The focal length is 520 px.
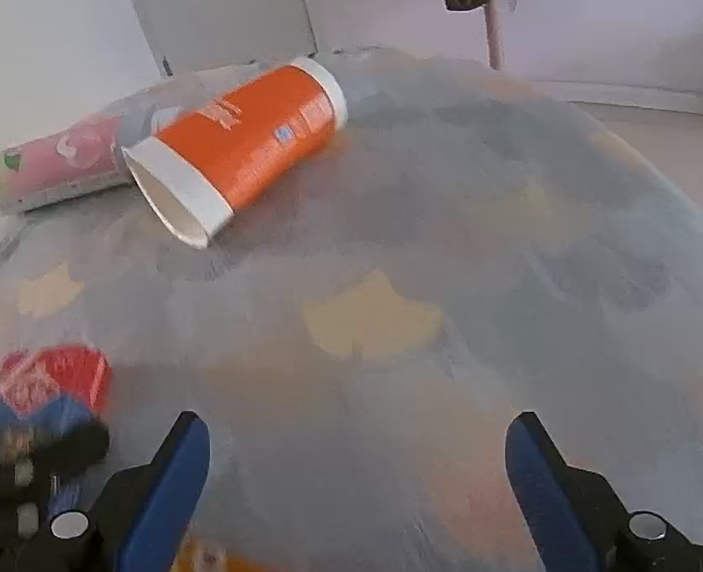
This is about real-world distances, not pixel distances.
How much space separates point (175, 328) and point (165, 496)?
0.470ft

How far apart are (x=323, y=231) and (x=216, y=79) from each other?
0.796 feet

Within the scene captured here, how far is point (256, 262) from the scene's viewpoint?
243 mm

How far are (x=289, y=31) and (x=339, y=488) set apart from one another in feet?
6.350

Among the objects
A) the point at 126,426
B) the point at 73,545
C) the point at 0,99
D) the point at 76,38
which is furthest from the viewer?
the point at 76,38

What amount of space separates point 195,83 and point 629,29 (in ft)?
5.066

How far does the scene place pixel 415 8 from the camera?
5.148 ft

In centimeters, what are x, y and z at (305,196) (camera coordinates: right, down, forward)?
(-2.4, -4.8, 27.3)

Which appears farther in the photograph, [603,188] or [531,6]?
[531,6]

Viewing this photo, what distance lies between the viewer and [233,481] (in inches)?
6.58

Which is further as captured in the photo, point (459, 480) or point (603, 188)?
point (603, 188)

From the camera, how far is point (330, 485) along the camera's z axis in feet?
0.526

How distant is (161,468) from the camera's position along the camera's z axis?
0.092 m

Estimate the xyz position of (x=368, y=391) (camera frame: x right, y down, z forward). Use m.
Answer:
(0.006, 0.038, 0.183)

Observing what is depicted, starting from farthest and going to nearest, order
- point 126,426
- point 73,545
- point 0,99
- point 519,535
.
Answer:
point 0,99, point 126,426, point 519,535, point 73,545

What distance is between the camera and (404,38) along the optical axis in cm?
167.2

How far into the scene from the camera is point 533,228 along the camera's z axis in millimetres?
224

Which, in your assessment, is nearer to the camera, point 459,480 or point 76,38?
point 459,480

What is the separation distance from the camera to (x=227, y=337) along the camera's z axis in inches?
8.42

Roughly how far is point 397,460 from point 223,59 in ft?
6.951

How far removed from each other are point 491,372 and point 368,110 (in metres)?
0.207

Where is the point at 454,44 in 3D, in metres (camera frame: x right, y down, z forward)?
(0.350, -0.835, 1.624)

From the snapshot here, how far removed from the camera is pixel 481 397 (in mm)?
172
